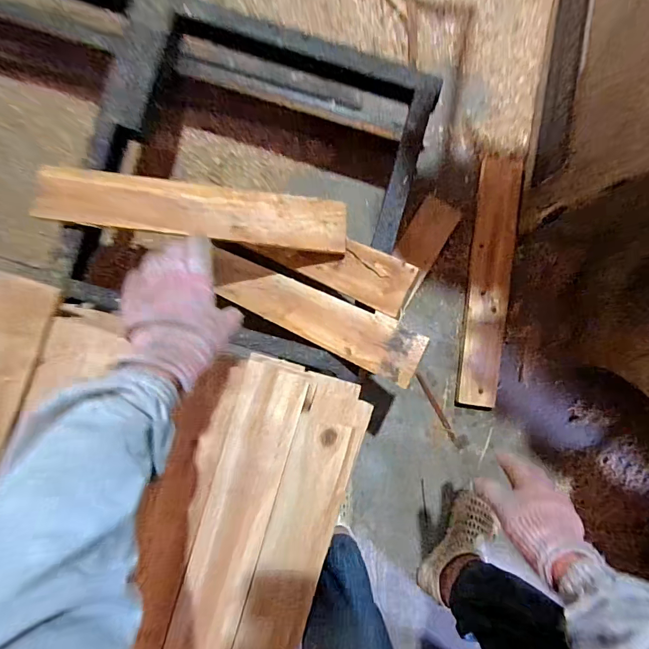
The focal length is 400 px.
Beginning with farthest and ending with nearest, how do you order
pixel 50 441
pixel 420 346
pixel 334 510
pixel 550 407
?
pixel 550 407 → pixel 420 346 → pixel 334 510 → pixel 50 441

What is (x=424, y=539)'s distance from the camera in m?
0.80

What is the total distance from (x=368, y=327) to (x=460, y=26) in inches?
27.86

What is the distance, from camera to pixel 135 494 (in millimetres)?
283

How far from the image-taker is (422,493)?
0.80m

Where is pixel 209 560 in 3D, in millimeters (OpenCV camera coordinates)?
(-141, 294, 489)

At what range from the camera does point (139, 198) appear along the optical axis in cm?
61.7

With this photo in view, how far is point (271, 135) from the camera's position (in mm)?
820

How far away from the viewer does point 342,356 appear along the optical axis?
60.5 centimetres

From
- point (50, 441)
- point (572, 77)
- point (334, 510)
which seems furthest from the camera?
point (572, 77)

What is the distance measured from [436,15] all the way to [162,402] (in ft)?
3.12

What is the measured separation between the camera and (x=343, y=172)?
830mm

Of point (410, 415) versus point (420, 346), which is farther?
point (410, 415)

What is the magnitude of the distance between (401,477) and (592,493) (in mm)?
398

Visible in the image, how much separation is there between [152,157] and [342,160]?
1.249ft

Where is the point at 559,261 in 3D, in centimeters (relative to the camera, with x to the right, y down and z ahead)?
(48.0, -12.6, 78.6)

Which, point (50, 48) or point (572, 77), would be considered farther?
point (50, 48)

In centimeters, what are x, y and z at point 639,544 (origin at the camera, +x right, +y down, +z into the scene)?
(66.7, 46.5, 79.1)

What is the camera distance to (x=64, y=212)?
620 millimetres

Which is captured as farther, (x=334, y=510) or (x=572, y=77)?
(x=572, y=77)

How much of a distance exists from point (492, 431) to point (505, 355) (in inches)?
6.24

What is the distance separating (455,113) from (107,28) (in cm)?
65.6

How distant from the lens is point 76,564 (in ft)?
0.76
